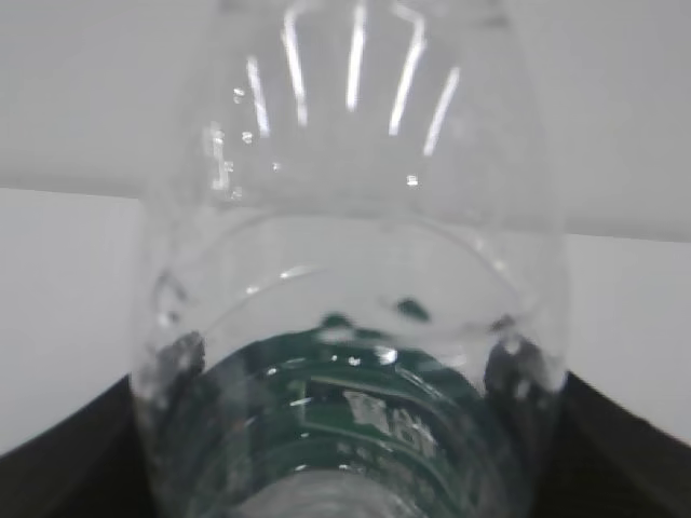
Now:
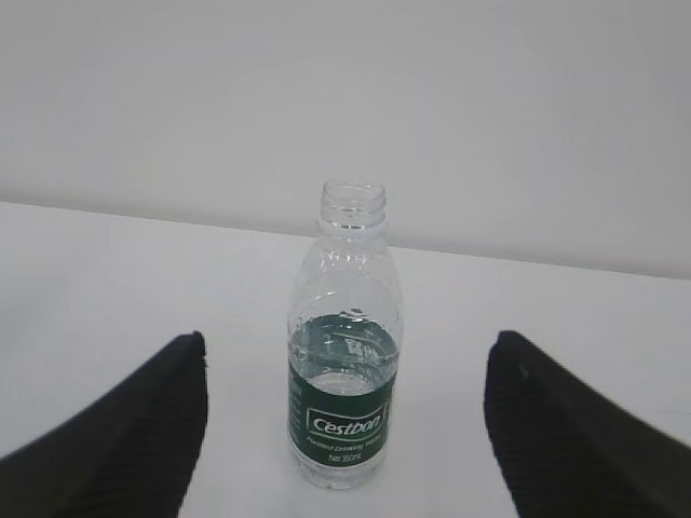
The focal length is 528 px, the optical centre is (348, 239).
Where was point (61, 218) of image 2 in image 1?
out of view
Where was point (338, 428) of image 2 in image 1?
out of view
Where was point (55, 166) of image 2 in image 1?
out of view
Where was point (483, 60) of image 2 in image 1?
out of view
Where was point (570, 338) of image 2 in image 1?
out of view
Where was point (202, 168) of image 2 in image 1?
[103, 107]
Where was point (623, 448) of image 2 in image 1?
on the gripper
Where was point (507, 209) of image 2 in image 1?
[584, 156]
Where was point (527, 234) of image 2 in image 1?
[611, 195]
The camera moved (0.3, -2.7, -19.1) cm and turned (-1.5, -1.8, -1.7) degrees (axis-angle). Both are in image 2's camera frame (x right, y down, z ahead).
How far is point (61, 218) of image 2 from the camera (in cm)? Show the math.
Same point in image 1: out of view, so can't triangulate
Depth by eye ~ 54.5 cm
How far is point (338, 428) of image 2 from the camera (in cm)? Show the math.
Same point in image 1: out of view, so can't triangulate
Depth by eye ~ 26.4 cm
